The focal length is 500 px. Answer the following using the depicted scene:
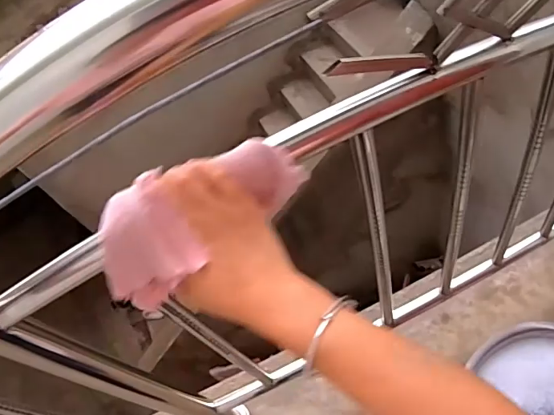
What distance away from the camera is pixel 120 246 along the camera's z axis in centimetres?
36.2

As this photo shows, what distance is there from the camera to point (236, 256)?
361mm

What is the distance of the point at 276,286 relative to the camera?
1.179 feet

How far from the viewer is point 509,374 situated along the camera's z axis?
0.86 m

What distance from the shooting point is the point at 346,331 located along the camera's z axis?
1.085ft

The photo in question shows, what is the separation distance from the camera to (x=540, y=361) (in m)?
0.84

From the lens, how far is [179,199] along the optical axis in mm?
366

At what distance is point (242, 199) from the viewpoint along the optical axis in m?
0.37
